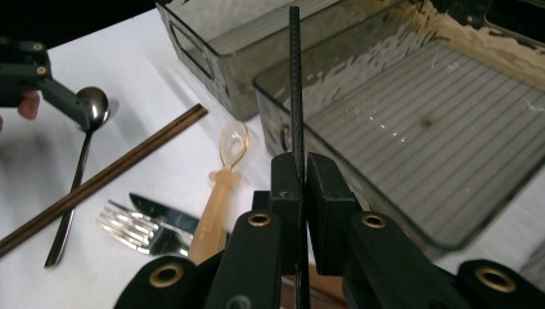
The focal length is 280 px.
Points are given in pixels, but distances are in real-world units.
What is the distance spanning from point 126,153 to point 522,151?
0.338 m

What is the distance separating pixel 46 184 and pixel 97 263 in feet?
0.342

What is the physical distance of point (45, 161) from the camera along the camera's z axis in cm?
27.1

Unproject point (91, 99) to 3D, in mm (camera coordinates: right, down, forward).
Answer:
(-185, -56, 284)

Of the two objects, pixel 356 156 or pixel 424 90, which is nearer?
pixel 356 156

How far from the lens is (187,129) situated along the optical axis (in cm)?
27.8

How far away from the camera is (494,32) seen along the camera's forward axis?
27.8 centimetres

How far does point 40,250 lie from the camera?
21.7cm

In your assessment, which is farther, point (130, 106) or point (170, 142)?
point (130, 106)

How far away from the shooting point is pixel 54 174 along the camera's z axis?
0.261 m

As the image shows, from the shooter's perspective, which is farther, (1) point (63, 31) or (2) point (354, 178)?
(1) point (63, 31)

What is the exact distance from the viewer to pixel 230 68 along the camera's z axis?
22.0 centimetres

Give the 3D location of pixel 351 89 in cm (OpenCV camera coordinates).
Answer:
(8.1, -6.6, 28.5)

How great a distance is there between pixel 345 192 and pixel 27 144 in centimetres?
34.6

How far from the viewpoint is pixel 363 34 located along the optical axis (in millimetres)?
238

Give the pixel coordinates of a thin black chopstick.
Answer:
(296, 90)

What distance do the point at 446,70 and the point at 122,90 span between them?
0.357 metres

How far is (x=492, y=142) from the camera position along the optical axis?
0.756 ft
